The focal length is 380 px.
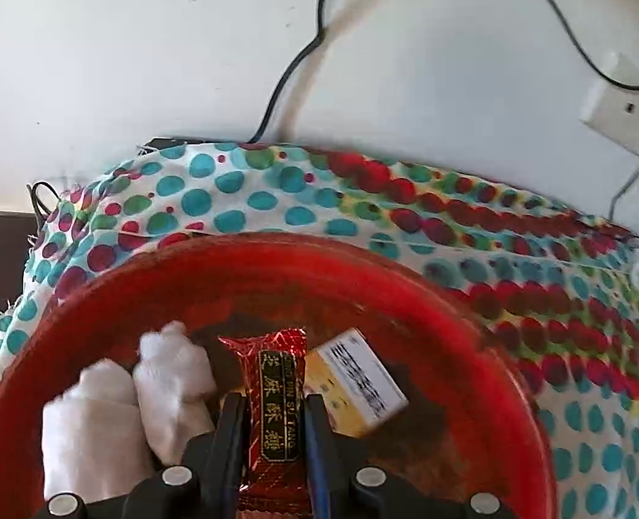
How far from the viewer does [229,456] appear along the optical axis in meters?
0.074

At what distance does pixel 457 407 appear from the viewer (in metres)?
0.215

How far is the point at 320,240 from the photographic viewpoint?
234 millimetres

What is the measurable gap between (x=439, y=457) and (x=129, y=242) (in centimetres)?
25.7

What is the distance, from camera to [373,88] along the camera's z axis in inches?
11.77

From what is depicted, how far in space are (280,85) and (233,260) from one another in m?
0.170

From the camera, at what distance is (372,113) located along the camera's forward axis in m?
0.318

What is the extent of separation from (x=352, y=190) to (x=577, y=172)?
25.1 centimetres

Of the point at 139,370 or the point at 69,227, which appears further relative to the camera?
the point at 69,227

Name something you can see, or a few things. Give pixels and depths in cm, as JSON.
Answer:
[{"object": "red candy bar", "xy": [273, 400], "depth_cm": 10.2}, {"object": "red tray", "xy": [400, 279], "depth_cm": 22.6}]

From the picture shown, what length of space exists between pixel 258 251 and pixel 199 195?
0.093m

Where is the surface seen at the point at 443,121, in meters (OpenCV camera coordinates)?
(0.114, -0.127, 0.314)

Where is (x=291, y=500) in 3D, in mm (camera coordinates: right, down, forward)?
(-6, 63, 84)

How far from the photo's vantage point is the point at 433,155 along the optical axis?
0.343 metres

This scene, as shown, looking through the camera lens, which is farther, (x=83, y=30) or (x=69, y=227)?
(x=69, y=227)

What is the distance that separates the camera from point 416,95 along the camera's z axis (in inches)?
11.75

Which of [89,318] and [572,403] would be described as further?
[572,403]

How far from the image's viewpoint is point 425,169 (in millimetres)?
332
